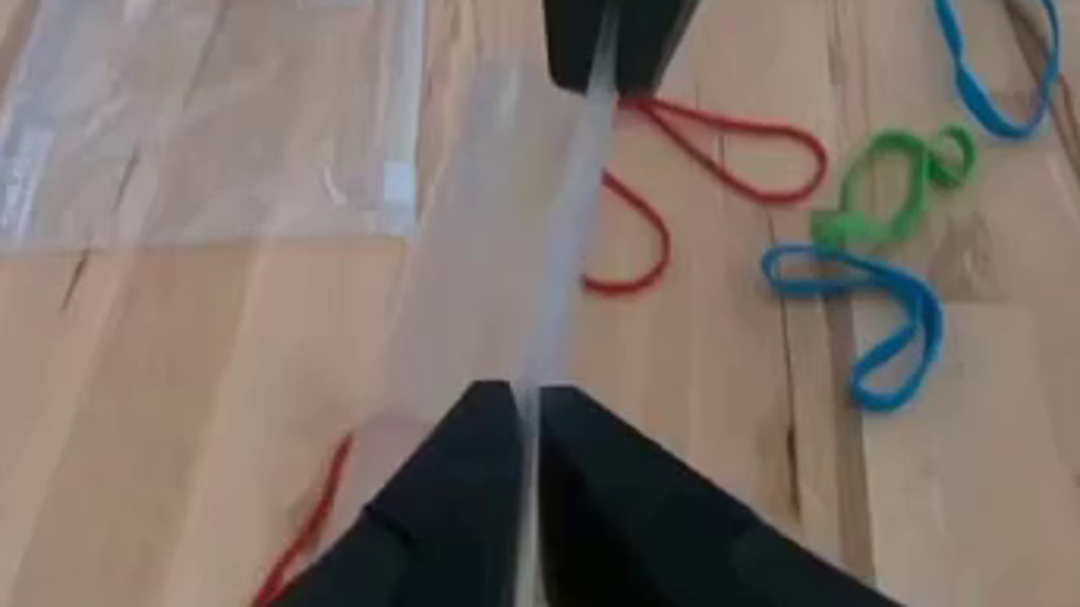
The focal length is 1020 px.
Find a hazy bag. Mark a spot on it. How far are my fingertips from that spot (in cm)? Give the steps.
Where the fingertips would meet: pixel (537, 436), depth ≈ 11.0 cm
Hazy bag: pixel (215, 89), depth ≈ 36.6 cm
Forward = object depth - fingertip depth = 36.6 - 11.0 = 25.6 cm
Right of the fingertips ≈ -9.2 cm
Down from the fingertips ≈ -8.0 cm
Total distance = √(forward² + right² + down²) = √(25.6² + (-9.2)² + (-8.0)²) = 28.4 cm
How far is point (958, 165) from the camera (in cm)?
30.4
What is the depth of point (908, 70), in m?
0.327
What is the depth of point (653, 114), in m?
0.330
